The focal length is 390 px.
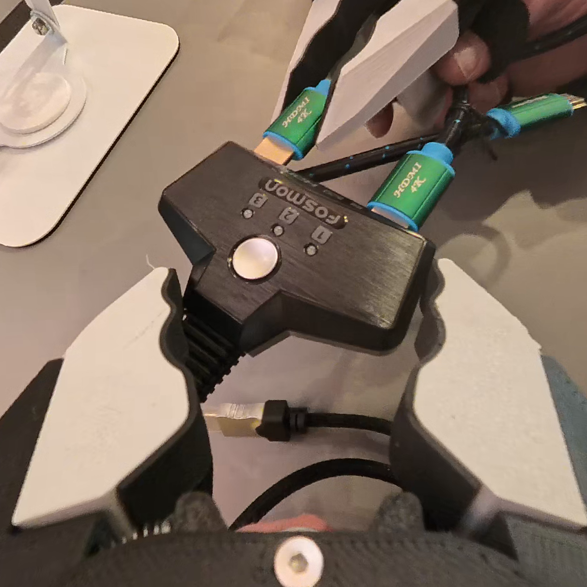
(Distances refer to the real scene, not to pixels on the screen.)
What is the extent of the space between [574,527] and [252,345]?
89 mm

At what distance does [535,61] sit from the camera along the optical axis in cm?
19.7

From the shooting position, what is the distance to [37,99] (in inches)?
12.68

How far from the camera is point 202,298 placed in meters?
0.122

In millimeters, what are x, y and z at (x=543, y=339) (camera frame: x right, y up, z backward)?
(134, -25, -206)

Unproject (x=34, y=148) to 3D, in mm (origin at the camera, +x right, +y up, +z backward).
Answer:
(-204, 114, -314)

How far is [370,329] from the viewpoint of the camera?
112 mm

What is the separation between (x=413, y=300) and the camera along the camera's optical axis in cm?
11.8

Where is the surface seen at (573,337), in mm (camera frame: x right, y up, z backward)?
(149, -24, -203)

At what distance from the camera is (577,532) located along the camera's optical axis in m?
0.055

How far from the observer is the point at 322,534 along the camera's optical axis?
52 millimetres

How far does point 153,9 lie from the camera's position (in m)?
0.357

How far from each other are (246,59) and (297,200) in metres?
0.246

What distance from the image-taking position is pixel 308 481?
0.645 feet

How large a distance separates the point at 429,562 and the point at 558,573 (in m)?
0.018
